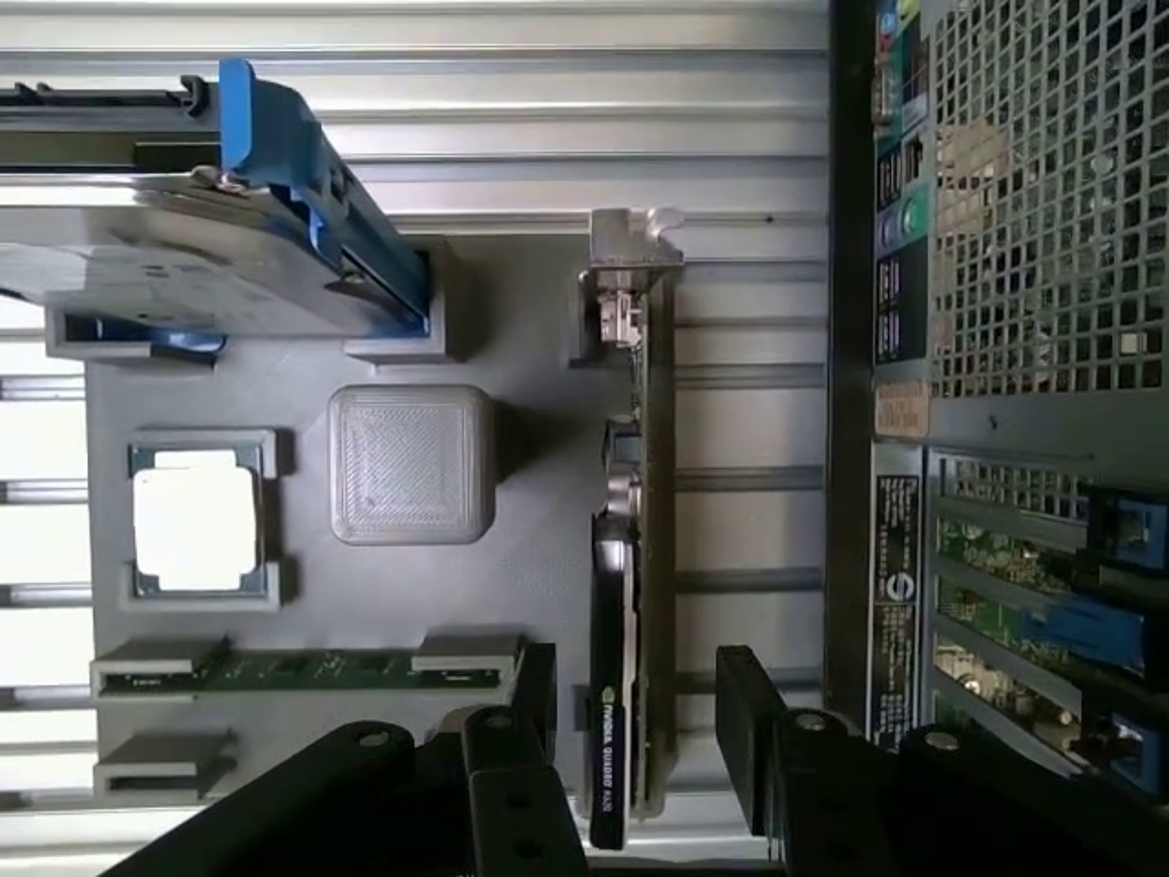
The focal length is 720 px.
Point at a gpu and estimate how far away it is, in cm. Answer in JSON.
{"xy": [631, 547], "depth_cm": 19.5}
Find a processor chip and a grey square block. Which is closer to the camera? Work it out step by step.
Processor chip: pixel (203, 519), depth ≈ 24.9 cm
Grey square block: pixel (411, 464), depth ≈ 12.7 cm
Comparison: 12.7 < 24.9
Answer: grey square block
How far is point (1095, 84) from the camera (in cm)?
14.6
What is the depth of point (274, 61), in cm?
26.7
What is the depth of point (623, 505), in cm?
19.7
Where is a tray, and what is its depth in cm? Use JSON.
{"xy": [530, 366], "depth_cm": 26.7}
